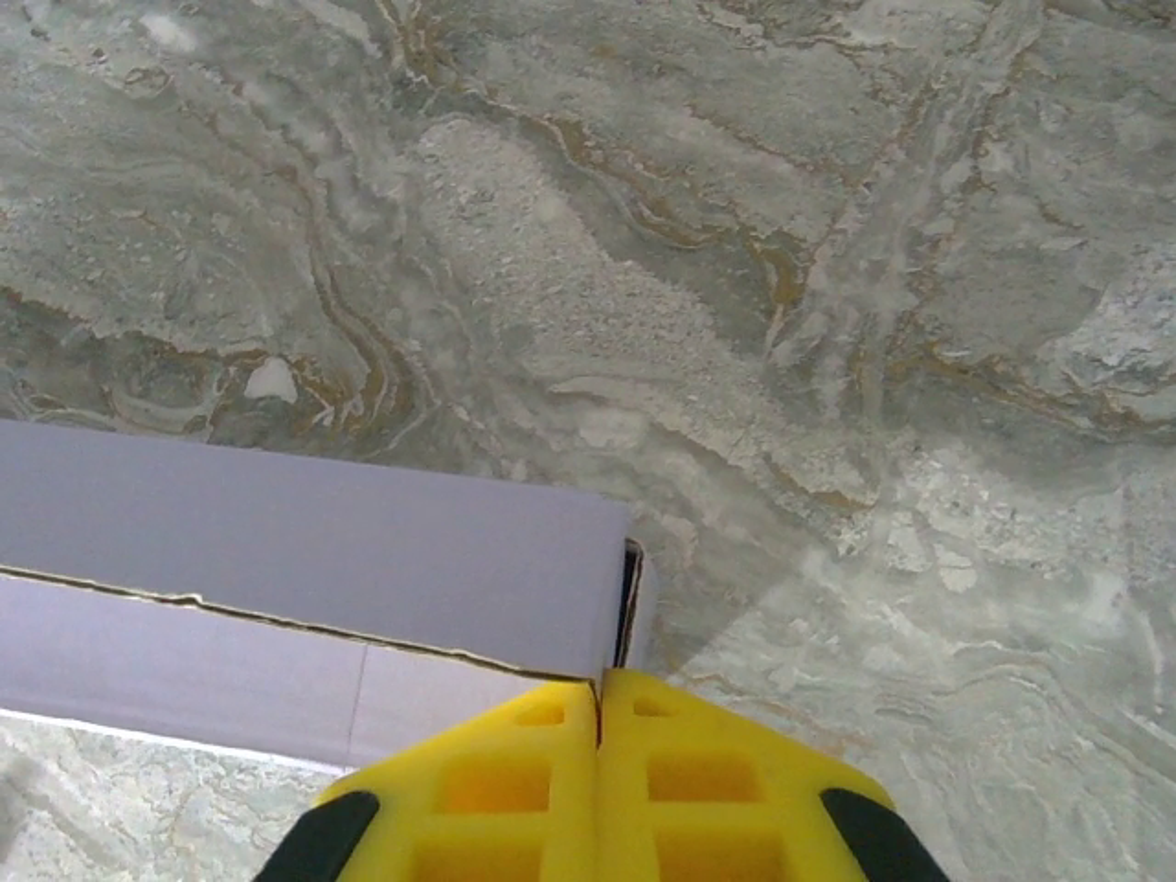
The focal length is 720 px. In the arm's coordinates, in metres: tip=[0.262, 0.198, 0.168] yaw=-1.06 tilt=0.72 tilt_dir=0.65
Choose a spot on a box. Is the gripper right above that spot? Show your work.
Box: pixel (304, 607)
Where the gripper would land: (652, 666)
Gap right in the picture ≈ -0.036 m
Gap up in the picture ≈ 0.015 m
Picture right, in the arm's axes = (cos(yaw), sin(yaw)) = (cos(-1.06), sin(-1.06)) = (0.489, -0.872)
Picture up, in the arm's axes = (-sin(yaw), cos(yaw)) = (0.872, 0.489)
Move = gap right · picture right + gap up · picture up = -0.036 · (0.489, -0.872) + 0.015 · (0.872, 0.489) = (-0.005, 0.039) m
Target = tip + move = (0.262, 0.198) + (-0.005, 0.039) = (0.257, 0.237) m
Length of the move = √((-0.005)² + 0.039²) = 0.039 m
Lined up (within 0.02 m)? 0.039 ≥ 0.02, so no
